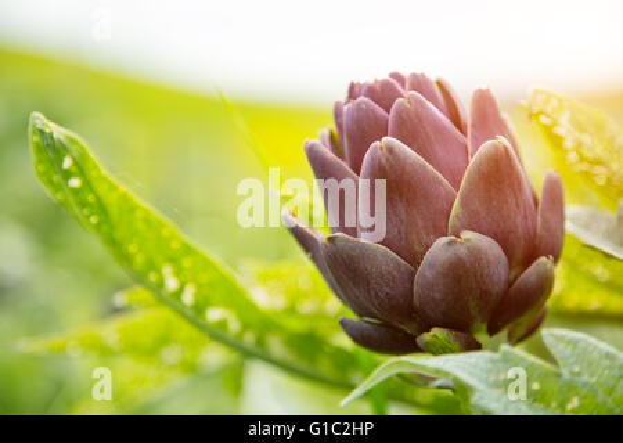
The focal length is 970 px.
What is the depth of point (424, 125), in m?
0.325
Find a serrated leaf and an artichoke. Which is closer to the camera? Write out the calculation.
Serrated leaf: pixel (176, 262), depth ~ 41.0 cm
Artichoke: pixel (434, 219), depth ~ 31.7 cm
Comparison: 31.7 < 41.0
Answer: artichoke
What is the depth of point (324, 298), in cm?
50.6
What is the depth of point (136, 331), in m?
0.500
